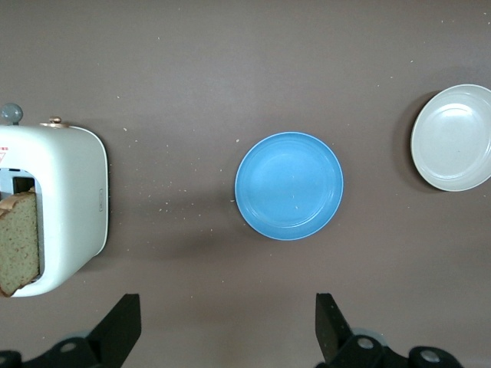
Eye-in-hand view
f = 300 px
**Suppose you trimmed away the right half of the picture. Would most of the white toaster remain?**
yes

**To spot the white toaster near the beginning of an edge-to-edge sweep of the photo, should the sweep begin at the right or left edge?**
left

